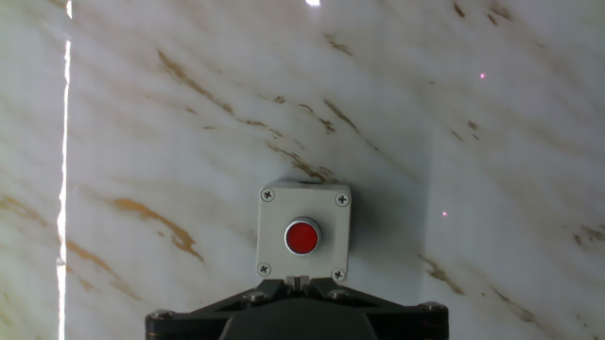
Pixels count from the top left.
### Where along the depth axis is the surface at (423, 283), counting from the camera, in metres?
Approx. 0.368 metres

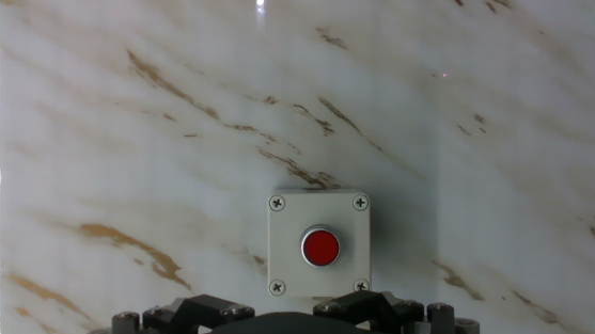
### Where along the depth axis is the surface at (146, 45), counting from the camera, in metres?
Approx. 0.374 metres

